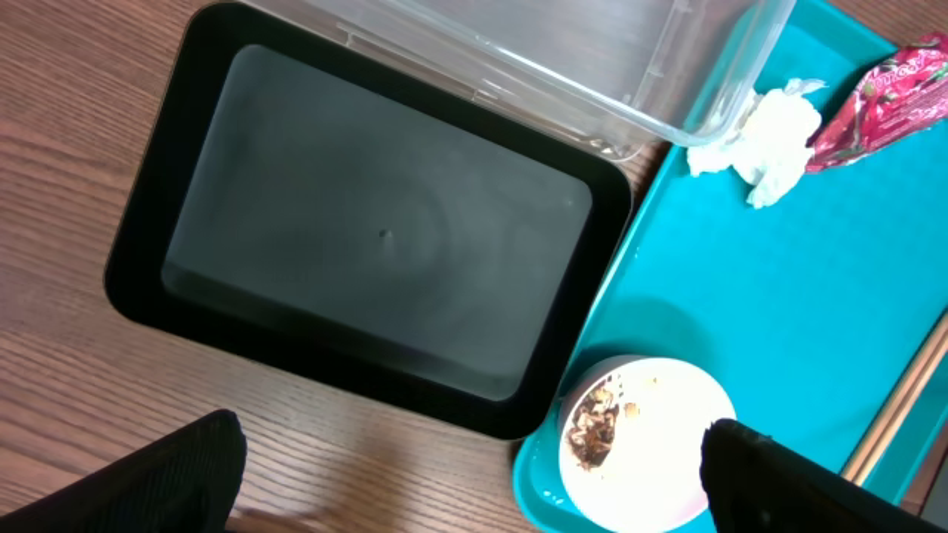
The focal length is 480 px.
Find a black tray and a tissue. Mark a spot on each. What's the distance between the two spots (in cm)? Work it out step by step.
Black tray: pixel (371, 234), depth ≈ 31.6 cm
Tissue: pixel (762, 147), depth ≈ 31.3 cm
Gap in the image plane ≈ 26.2 cm
Depth gap = 31.6 − 31.3 = 0.3 cm
Straight-line distance = √(gap in the image plane² + depth gap²) = √(26.2² + 0.3²) = 26.2 cm
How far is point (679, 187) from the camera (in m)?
0.336
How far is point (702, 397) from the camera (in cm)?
32.8
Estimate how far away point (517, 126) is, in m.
0.300
